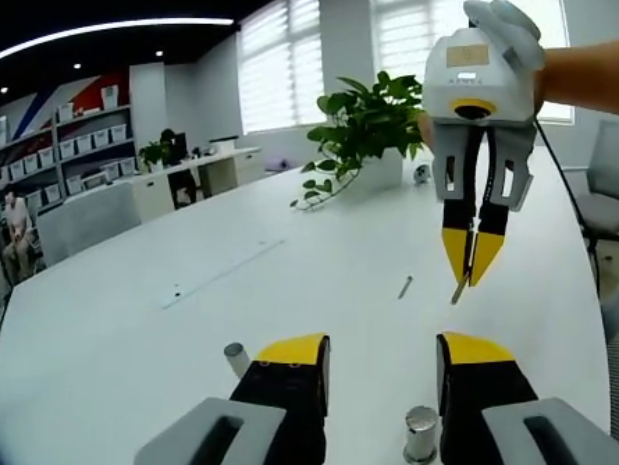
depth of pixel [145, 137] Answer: 4.29 m.
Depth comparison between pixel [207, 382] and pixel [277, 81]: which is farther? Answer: Pixel [277, 81].
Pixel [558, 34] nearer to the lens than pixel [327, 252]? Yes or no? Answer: No.
